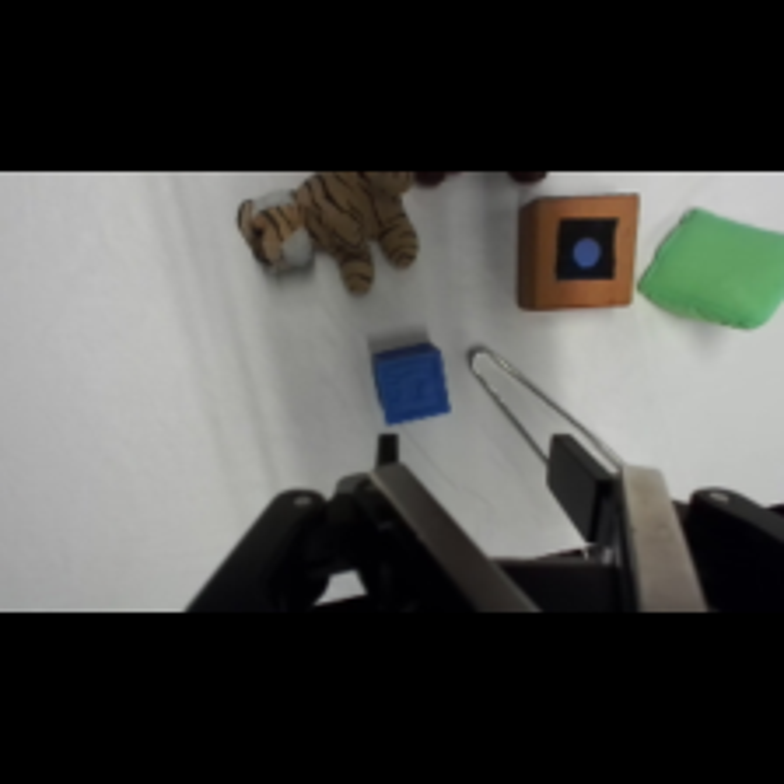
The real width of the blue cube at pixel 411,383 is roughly 6cm.
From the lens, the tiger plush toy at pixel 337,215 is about 31cm away.
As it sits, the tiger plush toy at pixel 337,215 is 7cm tall.
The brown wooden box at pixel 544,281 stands 4cm high.
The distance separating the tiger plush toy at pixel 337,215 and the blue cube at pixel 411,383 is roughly 14cm.
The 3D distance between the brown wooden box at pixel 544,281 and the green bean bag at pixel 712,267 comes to 15cm.
